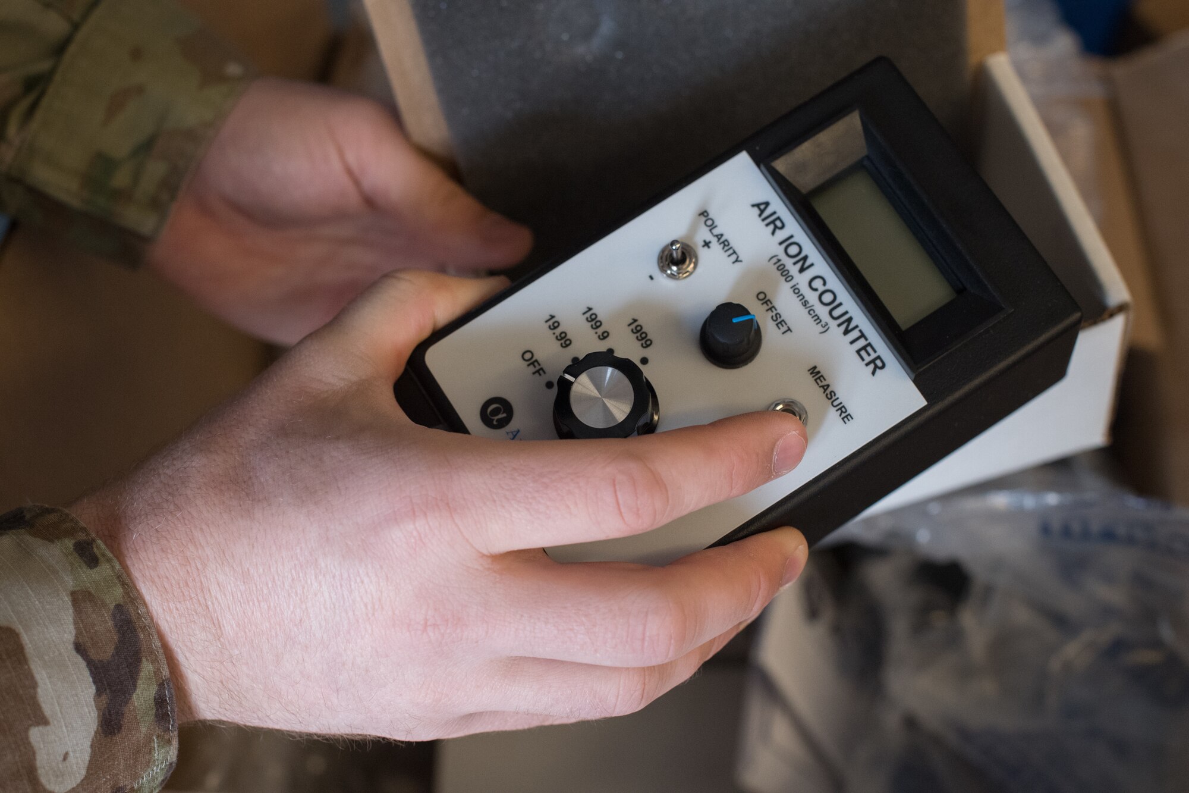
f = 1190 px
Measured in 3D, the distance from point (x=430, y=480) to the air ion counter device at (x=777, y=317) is 3.8 inches.
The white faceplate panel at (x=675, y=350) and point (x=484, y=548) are 2.9 inches apart.
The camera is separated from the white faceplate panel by 11.2 inches.
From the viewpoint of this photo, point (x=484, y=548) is 9.4 inches away.
